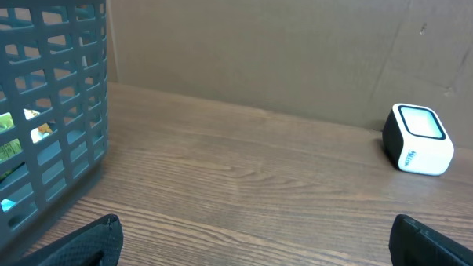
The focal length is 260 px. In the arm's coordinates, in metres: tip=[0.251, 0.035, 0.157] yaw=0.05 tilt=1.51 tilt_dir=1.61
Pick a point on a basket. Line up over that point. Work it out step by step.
Basket: at (52, 27)
Going straight down, the gripper lands: below the picture
Error right in the picture ≈ -0.170 m
Error up in the picture ≈ 0.160 m
Picture right, in the arm's axes = (cos(yaw), sin(yaw)) = (cos(0.05), sin(0.05)) = (0.999, 0.050)
Picture up, in the arm's axes = (-sin(yaw), cos(yaw)) = (-0.050, 0.999)
Move = error right × picture right + error up × picture up = -0.170 × (0.999, 0.050) + 0.160 × (-0.050, 0.999) = (-0.178, 0.151) m
Target = tip + move = (0.251, 0.035) + (-0.178, 0.151) = (0.073, 0.186) m
Length of the move = √((-0.178)² + 0.151²) = 0.233 m
Lined up already (within 0.02 m)? 0.233 ≥ 0.02, so no
